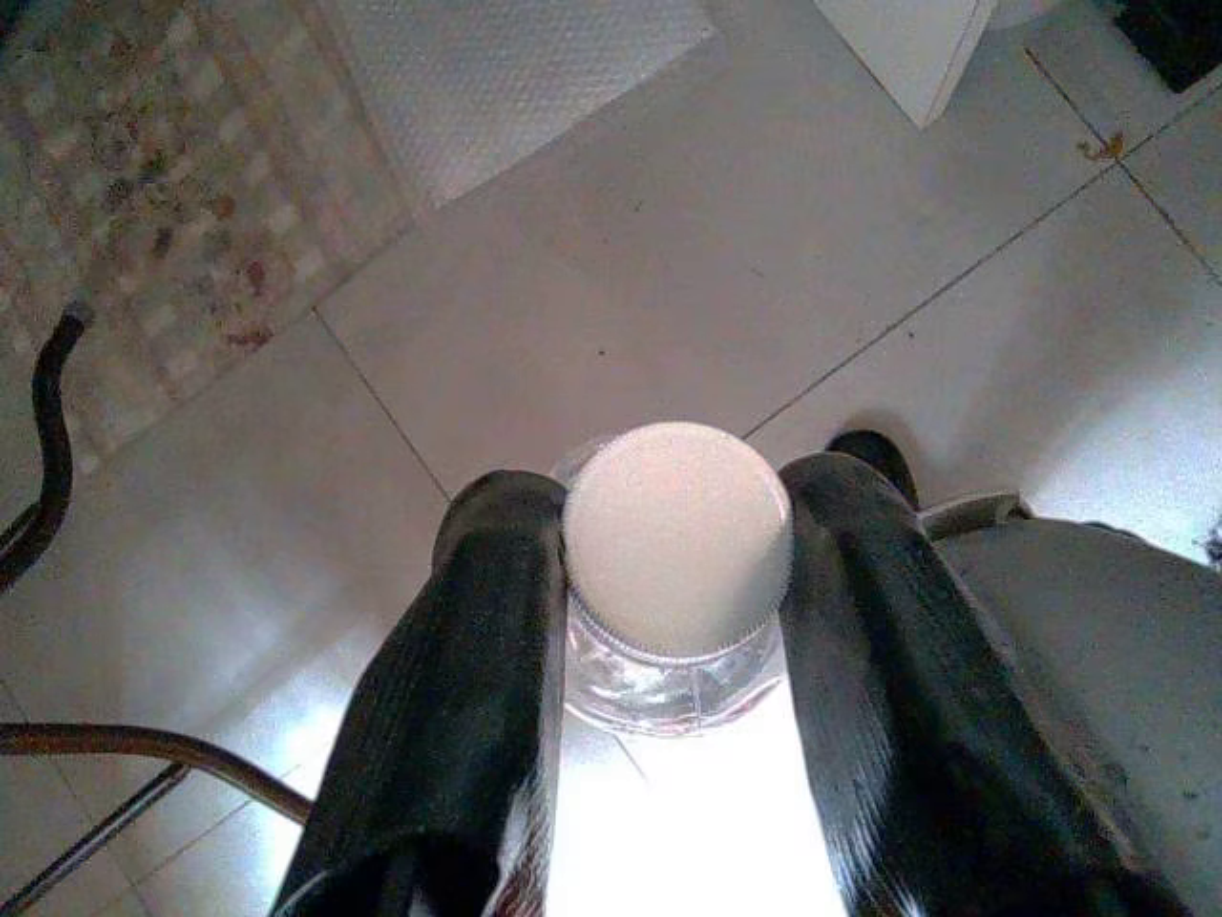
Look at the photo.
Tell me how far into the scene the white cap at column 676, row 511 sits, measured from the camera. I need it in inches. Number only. 3.5
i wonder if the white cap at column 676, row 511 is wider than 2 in Nope
